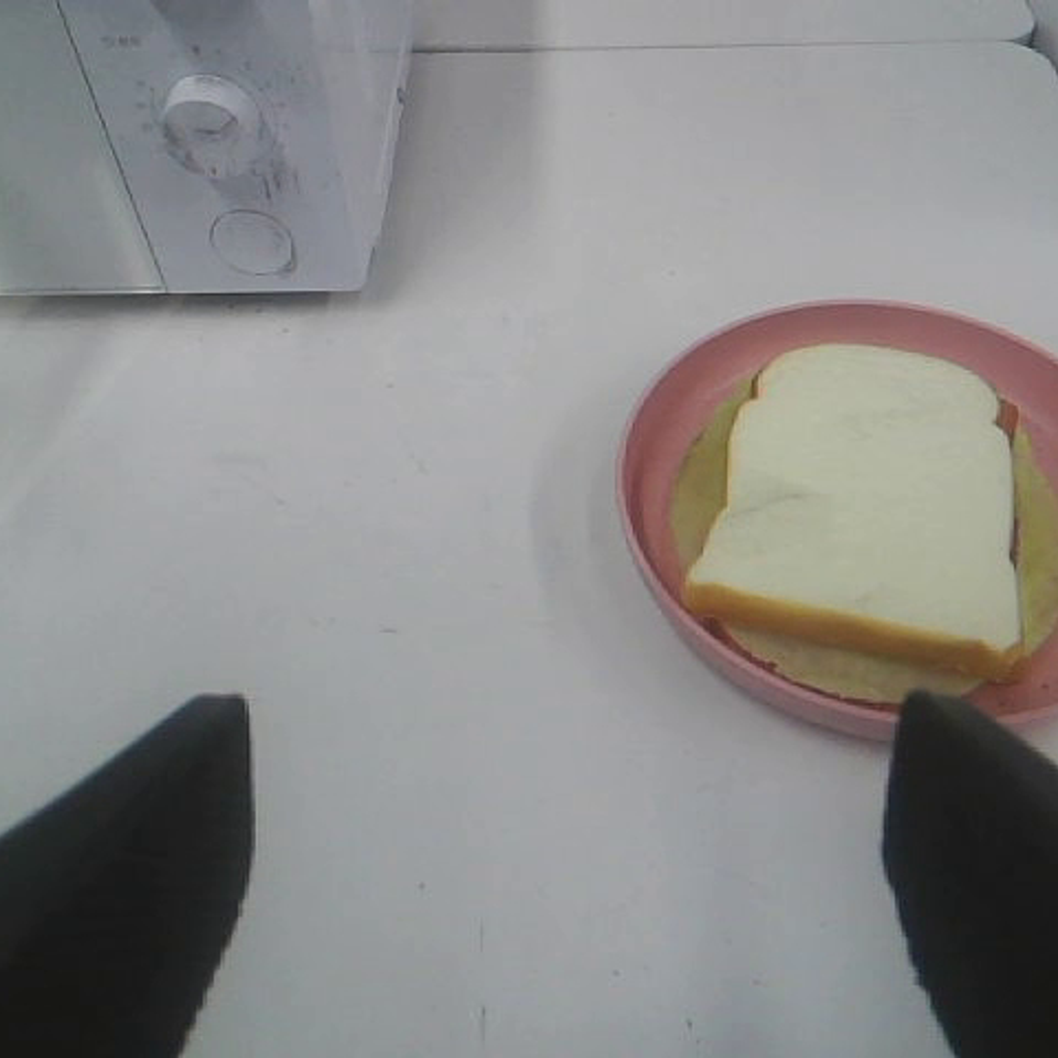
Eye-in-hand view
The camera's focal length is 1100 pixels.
[request] Should a person facing the camera turn right to look at the microwave at column 67, row 144?
[reply] yes
[request] Would the right arm have the shorter reach to the button at column 252, row 241, if arms stood at the photo's left and right edges?
[reply] no
[request] If a printed copy of the photo were rotated by 180 degrees once, where would the button at column 252, row 241 be, left or right?
[reply] right
